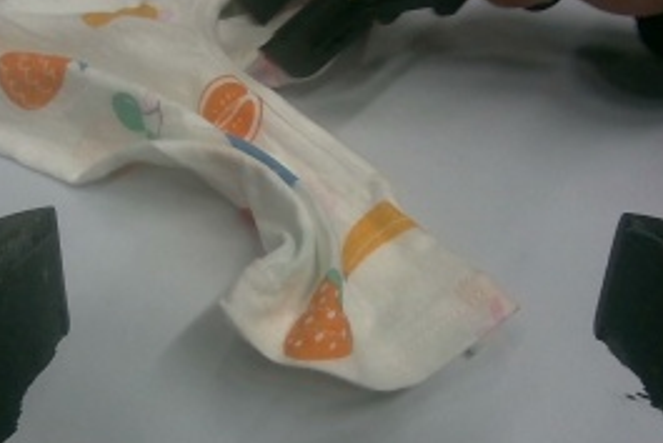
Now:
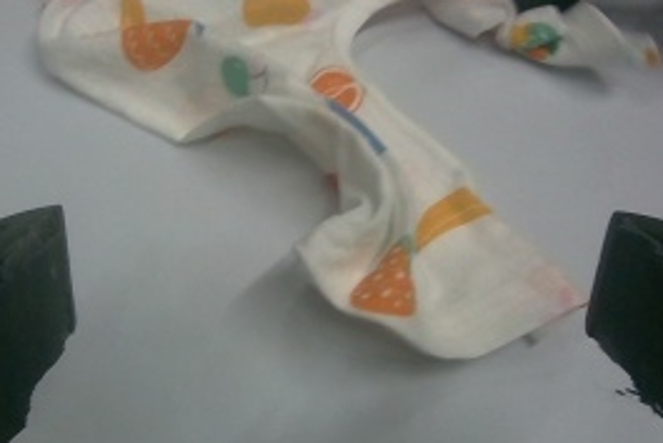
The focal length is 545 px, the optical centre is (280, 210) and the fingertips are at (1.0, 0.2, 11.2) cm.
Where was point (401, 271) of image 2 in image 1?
[332, 310]
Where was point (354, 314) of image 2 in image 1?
[289, 364]
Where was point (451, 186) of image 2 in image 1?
[370, 201]
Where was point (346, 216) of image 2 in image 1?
[269, 258]
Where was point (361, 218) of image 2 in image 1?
[285, 259]
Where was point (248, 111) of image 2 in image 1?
[146, 153]
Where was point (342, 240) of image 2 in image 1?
[267, 286]
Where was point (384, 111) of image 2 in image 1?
[285, 119]
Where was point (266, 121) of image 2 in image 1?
[166, 161]
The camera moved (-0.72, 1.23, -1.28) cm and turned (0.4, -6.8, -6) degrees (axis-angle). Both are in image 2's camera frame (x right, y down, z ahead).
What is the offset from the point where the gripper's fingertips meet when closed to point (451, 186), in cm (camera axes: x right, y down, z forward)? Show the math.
Match in image 1: (370, 201)
Lens distortion: small
With the camera's turn undone = (370, 201) rotated by (-0.4, 6.8, 6) degrees = (438, 218)
Parallax in y = 218 − 186 = 32 px
Pixels from centre = 218 − 210 = 8 px
Depth = (focal length × move down − pixels from centre × move ahead) / parallax = (545 × 1.23 − 8 × (-1.28)) / 32 = (670.35 − (-10.24)) / 32 = 680.59 / 32 = 21.3 cm
Right of the camera = (x − centre x) × depth / focal length = (451 − 280) × 21.3 / 545 = 6.7 cm
Down from the camera = (y − centre y) × depth / focal length = (186 − 210) × 21.3 / 545 = -0.9 cm
Offset = (right, down, depth) − fingertips = (6.7, -0.9, 21.3) − (1.0, 0.2, 11.2) = (5.7, -1.1, 10.1) cm
Is that point where the fingertips would close? no
